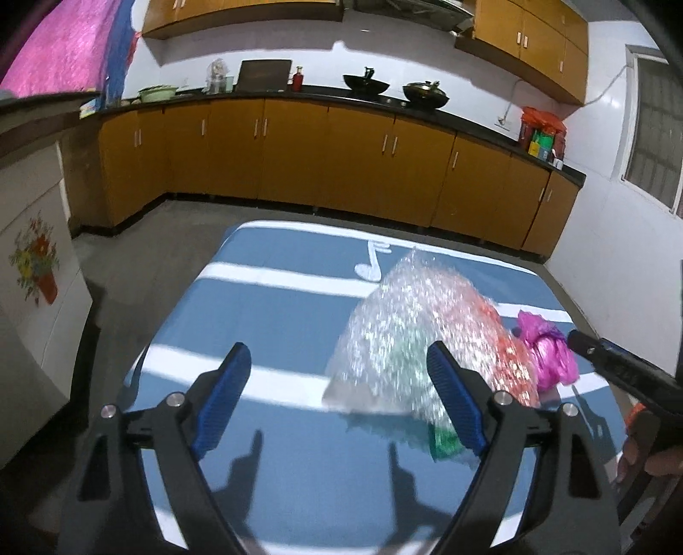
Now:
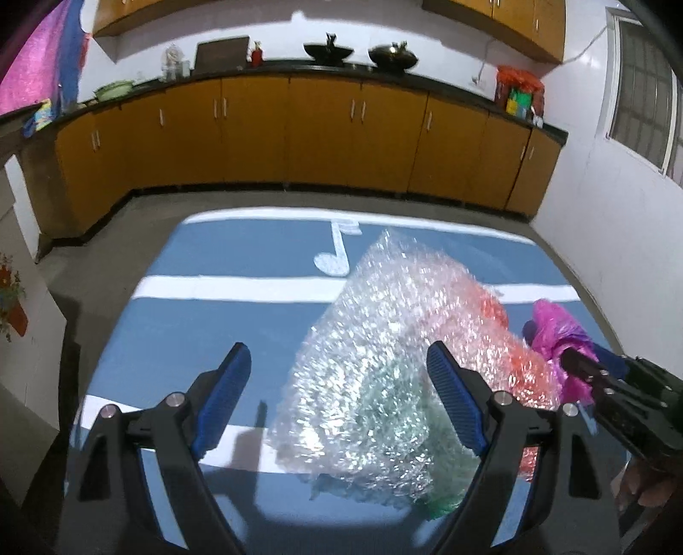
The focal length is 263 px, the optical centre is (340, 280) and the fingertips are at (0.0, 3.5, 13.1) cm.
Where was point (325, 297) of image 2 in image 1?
[361, 294]
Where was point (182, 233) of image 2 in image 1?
[243, 233]
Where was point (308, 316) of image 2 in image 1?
[347, 306]
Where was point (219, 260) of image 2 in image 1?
[276, 258]
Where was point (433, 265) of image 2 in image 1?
[445, 272]
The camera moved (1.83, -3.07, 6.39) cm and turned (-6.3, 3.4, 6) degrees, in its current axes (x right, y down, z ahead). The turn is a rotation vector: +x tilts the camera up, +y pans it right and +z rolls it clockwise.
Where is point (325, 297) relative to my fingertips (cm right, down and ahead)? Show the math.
Same point in image 1: (361, 294)
Lens distortion: small
With the camera's turn undone = (361, 294) rotated by (6.3, -3.4, -6) degrees = (345, 264)
Shift in y = 264 - 297 = -33 px
Pixels from centre = 264 - 280 = -16 px
Depth = (focal length * move down - pixels from centre * move ahead) / shift = (263 * (-3.07) - (-16) * 6.39) / (-33) = (-807.41 - (-102.24)) / (-33) = -705.17 / (-33) = 21.4 cm
Right of the camera = (x - centre x) * depth / focal length = (325 - 340) * 21.4 / 263 = -1.2 cm
Down from the camera = (y - centre y) * depth / focal length = (297 - 280) * 21.4 / 263 = 1.4 cm
Offset = (right, down, depth) - fingertips = (-1.2, 1.4, 21.4) - (0.0, 3.5, 13.1) = (-1.2, -2.1, 8.3) cm
Would the fingertips close on that exact spot? no
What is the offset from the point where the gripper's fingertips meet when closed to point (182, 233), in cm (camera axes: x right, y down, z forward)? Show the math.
Same point in image 1: (243, 233)
Lens distortion: too large to triangulate
Depth by eye ≈ 26.1 cm
Right of the camera ≈ -18.3 cm
Down from the camera ≈ -5.4 cm
Offset = (right, down, depth) - fingertips = (-18.3, -5.4, 26.1) - (0.0, 3.5, 13.1) = (-18.3, -8.9, 13.0) cm
Would the fingertips close on that exact spot? no
